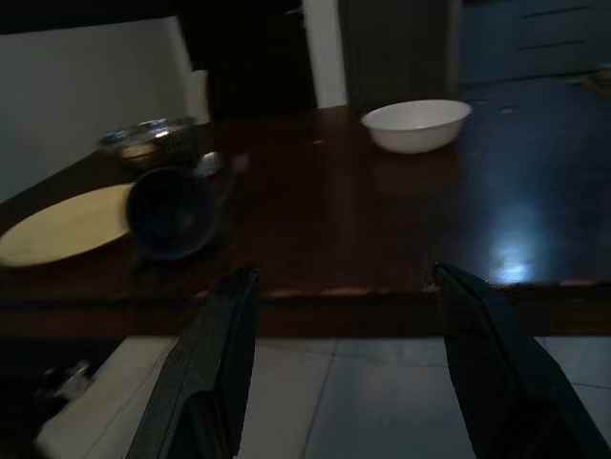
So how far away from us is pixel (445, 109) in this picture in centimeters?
roughly 58.8 centimetres
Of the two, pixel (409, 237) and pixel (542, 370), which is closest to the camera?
pixel (542, 370)
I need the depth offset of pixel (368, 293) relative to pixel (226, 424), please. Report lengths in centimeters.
roughly 22.0 centimetres
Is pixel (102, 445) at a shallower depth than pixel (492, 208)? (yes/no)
no
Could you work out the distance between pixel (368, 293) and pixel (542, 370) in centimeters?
roughly 22.2 centimetres
